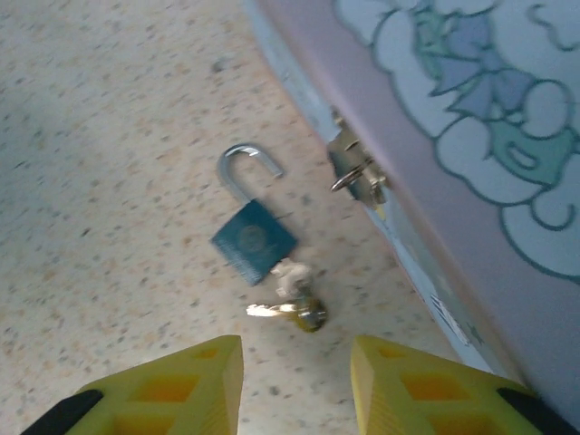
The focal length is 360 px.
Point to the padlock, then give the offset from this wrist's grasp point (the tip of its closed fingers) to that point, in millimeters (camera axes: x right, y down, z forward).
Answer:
[254, 240], offset (-15, -27, 42)

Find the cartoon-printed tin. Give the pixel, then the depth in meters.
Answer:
[435,100], 0.066 meters

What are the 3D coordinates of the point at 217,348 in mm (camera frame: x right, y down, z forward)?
(-17, 30, 82)

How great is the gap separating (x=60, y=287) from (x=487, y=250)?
0.163 meters

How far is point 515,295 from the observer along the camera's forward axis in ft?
0.198

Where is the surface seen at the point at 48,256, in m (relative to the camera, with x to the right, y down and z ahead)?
(-0.107, 0.016, 0.154)

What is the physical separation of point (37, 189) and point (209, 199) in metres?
0.082

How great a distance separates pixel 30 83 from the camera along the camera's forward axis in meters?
0.167

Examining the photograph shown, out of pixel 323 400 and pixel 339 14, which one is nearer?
pixel 339 14

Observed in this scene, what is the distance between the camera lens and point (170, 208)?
0.150 meters

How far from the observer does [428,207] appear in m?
0.066

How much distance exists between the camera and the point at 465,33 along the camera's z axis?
6.5cm

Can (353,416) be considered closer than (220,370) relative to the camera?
No

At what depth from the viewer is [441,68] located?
0.217 ft

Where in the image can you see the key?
(288, 306)

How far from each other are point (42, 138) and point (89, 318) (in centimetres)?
8.6

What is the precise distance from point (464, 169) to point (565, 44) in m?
0.027

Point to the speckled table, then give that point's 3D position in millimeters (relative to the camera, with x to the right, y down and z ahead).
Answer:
(109,136), at (-82, -38, 158)

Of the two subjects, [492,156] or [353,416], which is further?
[353,416]

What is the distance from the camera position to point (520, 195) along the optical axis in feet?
0.199

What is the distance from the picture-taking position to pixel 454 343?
12.3 cm
